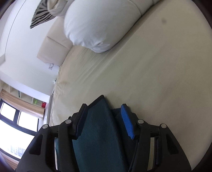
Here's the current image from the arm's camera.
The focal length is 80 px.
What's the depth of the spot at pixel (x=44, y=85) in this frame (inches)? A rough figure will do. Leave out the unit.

64

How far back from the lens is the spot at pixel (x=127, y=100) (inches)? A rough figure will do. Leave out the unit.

7

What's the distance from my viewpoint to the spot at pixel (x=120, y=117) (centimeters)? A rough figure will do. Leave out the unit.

16

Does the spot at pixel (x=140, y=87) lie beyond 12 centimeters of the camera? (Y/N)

Y

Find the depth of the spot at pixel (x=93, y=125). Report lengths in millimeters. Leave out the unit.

201

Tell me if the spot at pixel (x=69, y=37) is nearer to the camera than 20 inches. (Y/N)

Y

